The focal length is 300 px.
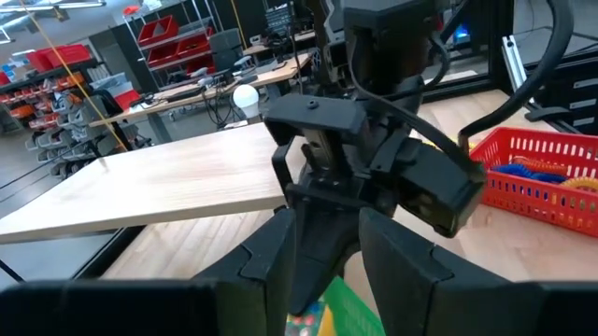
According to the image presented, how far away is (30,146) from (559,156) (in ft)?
12.160

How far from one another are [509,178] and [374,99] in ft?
0.689

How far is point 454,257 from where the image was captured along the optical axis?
67 mm

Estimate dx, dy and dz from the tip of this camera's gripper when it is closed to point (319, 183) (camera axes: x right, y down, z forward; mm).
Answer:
(2, -11, 92)

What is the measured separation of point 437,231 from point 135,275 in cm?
43.3

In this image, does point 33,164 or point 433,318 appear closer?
point 433,318

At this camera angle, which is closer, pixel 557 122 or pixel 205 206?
pixel 205 206

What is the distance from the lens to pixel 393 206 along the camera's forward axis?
0.688 feet

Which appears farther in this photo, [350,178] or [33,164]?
[33,164]

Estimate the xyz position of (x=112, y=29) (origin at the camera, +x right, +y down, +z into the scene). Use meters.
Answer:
(-2.557, -1.914, 4.047)

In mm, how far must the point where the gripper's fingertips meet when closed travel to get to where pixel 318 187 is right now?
93

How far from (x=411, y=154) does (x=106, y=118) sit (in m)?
2.664

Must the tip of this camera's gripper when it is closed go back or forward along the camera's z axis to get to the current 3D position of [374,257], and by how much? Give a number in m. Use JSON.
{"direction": "back", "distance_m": 0.021}

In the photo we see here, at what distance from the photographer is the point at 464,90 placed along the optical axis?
0.679 meters

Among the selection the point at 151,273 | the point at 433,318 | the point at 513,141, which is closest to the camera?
the point at 433,318

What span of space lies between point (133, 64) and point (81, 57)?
77.00 inches

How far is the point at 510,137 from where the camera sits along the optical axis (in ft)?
1.301

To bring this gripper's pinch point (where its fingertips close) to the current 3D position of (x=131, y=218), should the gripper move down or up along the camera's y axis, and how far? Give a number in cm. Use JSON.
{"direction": "down", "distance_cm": 2.7}

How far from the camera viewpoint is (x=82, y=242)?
0.554 metres

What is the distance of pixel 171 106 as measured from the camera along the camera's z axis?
212.6cm

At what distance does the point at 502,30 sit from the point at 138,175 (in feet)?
2.322

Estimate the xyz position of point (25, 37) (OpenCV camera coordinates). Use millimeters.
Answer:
(-3318, -1600, 3606)

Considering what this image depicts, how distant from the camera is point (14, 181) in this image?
2.812 metres

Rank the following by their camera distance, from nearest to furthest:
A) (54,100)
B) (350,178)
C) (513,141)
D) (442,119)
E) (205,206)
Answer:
1. (350,178)
2. (205,206)
3. (513,141)
4. (442,119)
5. (54,100)

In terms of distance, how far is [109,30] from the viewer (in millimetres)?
4047

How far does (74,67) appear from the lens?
2339mm

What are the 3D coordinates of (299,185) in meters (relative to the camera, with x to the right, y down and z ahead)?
(-0.001, 0.010, 0.209)
